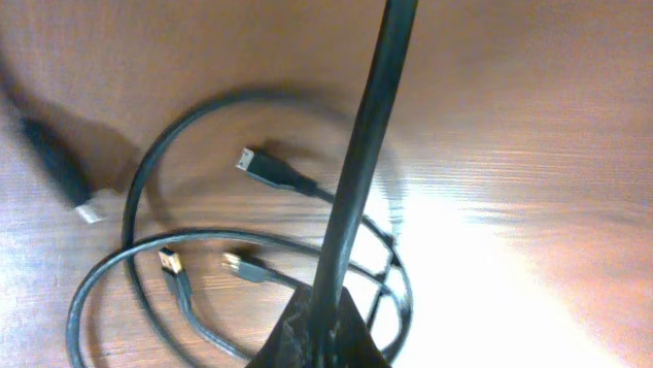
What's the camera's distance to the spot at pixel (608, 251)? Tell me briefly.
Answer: Somewhere near 329 mm.
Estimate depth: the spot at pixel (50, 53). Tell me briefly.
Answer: 150 mm.
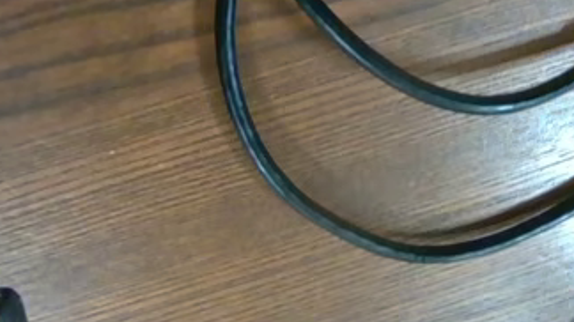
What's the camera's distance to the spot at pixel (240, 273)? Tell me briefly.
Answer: Somewhere near 188 mm.
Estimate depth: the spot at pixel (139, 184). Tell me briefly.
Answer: 174 mm.
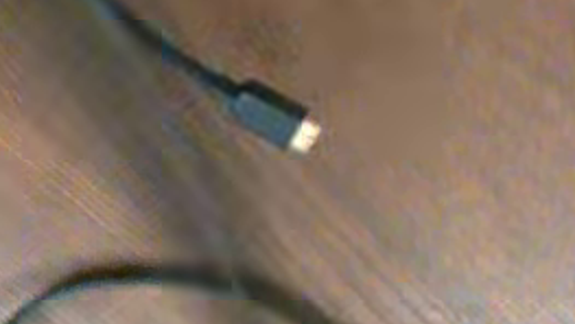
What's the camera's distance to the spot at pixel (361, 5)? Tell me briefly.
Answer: Somewhere near 234 mm.
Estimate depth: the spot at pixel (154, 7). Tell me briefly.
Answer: 244 mm.
